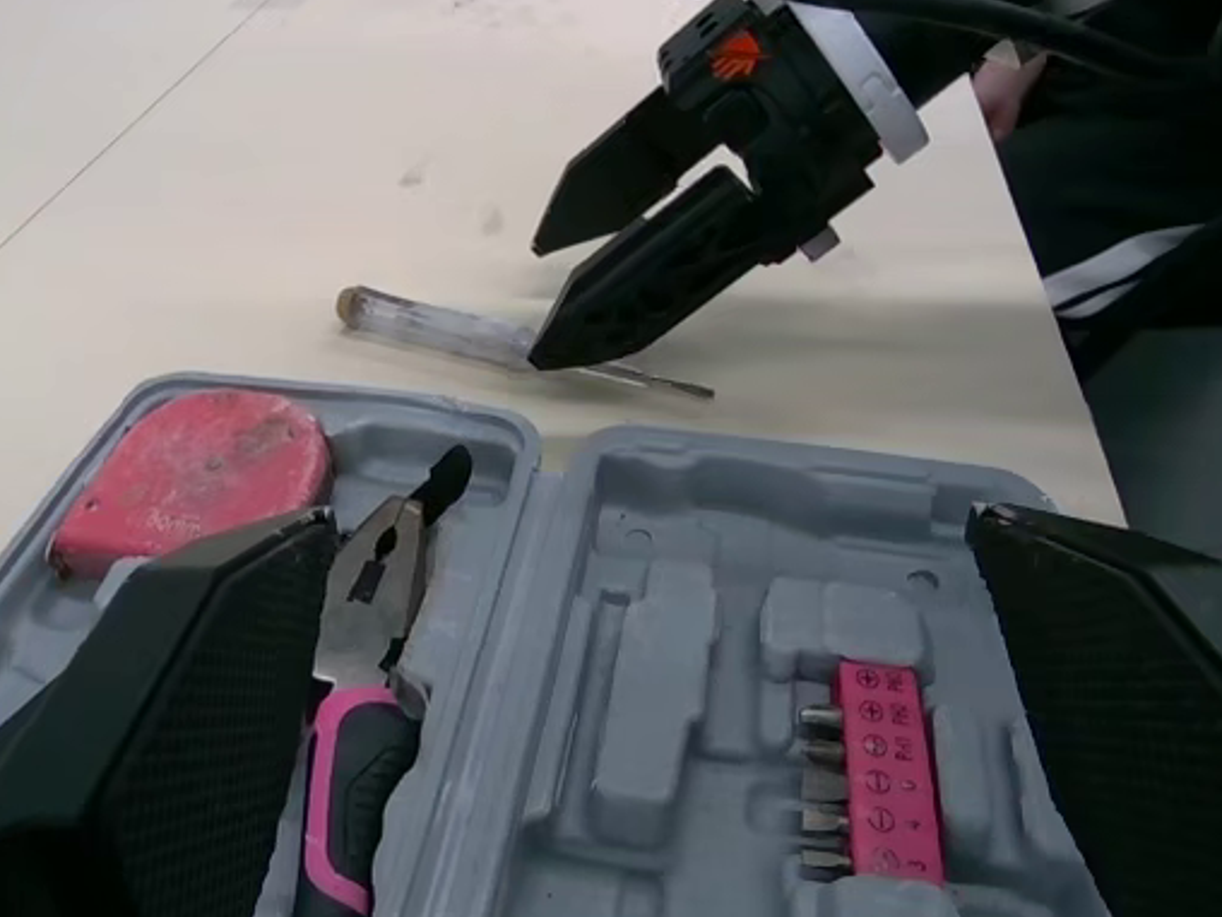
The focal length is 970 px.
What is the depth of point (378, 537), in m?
0.236
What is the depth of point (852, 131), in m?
0.237
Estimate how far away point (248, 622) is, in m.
0.077
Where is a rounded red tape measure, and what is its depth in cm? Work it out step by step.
Location: (188, 470)
Edges: (67, 510), (321, 426)
Size in the image = √((321 − 67)² + (510 − 426)²) = 268 px
True size ≈ 6.5 cm
Distance = focal length × true size ÷ size in the image = 970 × 6.5 ÷ 268 = 23.5 cm
